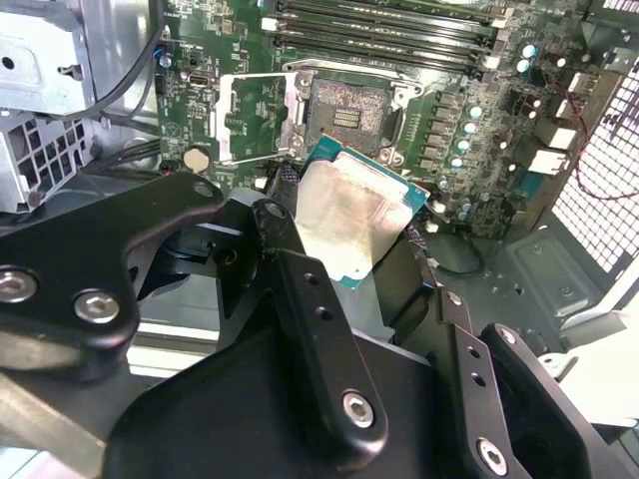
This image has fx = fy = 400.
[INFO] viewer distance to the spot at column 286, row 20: 26 centimetres
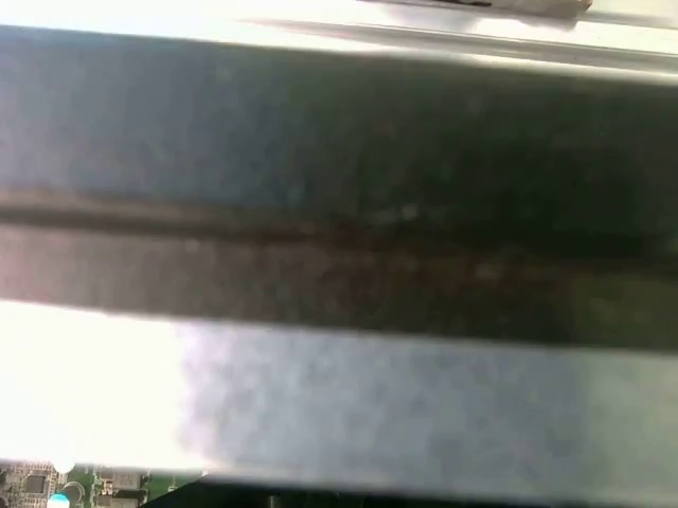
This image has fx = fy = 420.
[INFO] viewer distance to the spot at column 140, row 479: 16 centimetres
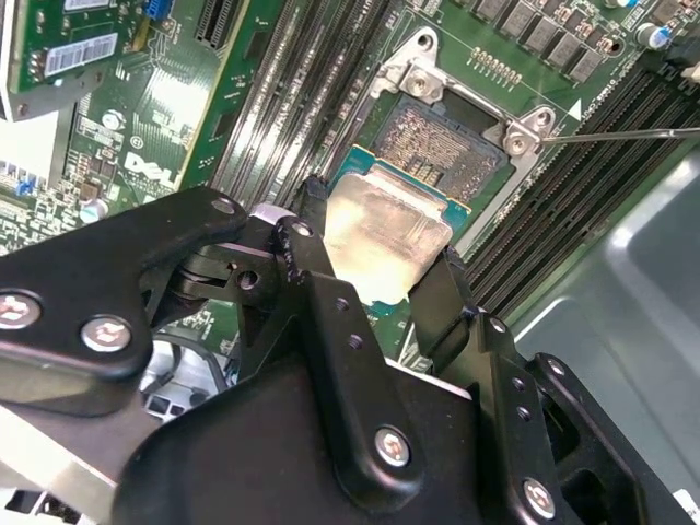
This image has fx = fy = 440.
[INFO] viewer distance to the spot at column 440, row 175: 18 centimetres
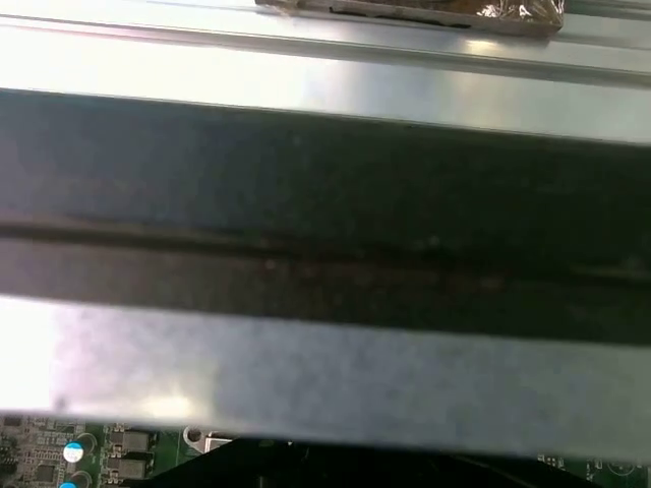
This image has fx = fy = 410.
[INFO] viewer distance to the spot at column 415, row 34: 21 centimetres
